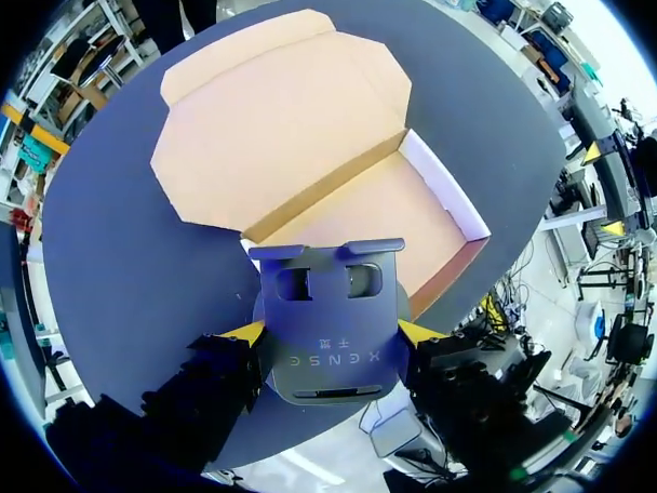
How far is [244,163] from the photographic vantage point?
0.17 meters

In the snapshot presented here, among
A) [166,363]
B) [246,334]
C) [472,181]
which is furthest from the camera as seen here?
[472,181]

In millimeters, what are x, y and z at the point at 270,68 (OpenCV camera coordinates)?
(-53, -156, 152)

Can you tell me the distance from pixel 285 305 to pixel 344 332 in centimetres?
2.8

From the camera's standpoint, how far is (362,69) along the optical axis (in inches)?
6.73

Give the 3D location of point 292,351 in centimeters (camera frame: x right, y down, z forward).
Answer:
(-1.7, 4.8, 9.5)

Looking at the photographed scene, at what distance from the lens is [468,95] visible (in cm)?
25.9

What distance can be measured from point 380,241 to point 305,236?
5.27 inches

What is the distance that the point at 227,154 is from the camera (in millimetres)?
158

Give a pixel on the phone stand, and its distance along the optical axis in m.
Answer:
[331,347], 0.094 m

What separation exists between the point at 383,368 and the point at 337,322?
0.03m

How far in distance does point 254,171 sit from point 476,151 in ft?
0.92

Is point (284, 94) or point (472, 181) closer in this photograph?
point (284, 94)

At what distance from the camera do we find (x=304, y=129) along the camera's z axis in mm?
172

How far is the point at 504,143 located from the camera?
25.3cm

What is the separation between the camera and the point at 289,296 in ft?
0.33

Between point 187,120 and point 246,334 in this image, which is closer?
point 246,334

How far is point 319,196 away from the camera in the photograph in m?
0.21
